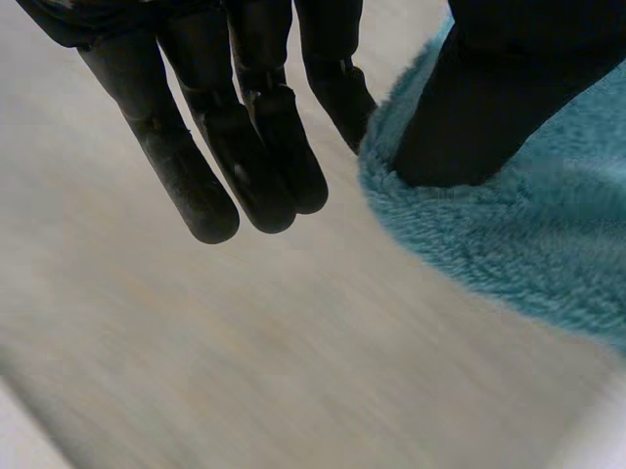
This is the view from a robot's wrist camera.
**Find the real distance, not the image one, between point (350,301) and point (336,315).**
That's roughly 28 mm.

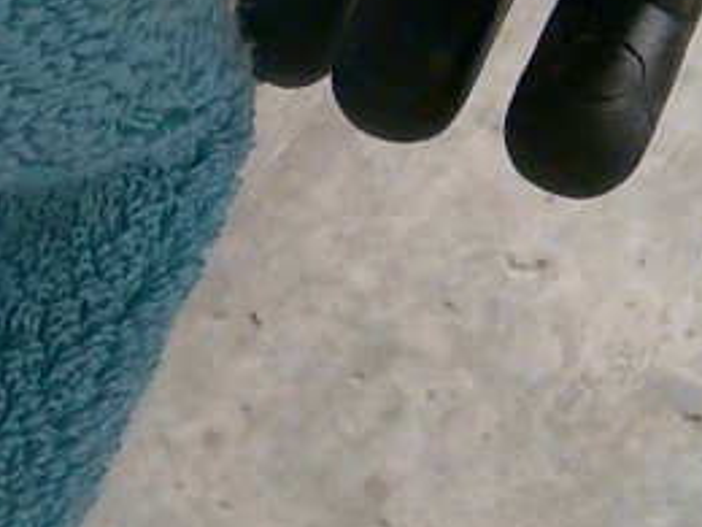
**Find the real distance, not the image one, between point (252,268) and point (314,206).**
That's roughly 57 mm.

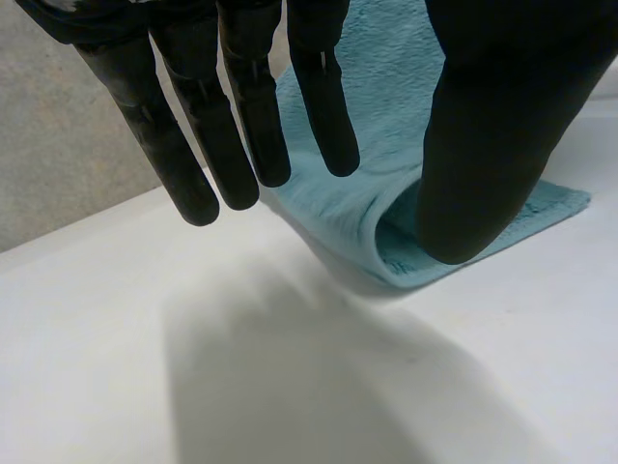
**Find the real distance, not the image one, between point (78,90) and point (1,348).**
That's roughly 401 mm.

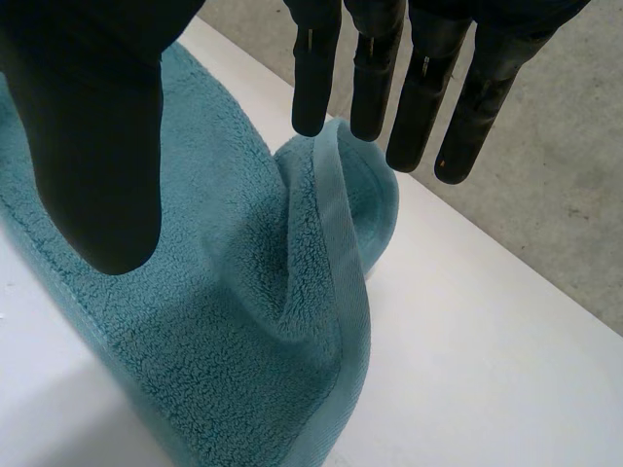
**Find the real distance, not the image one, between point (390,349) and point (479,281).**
That's roughly 237 mm.

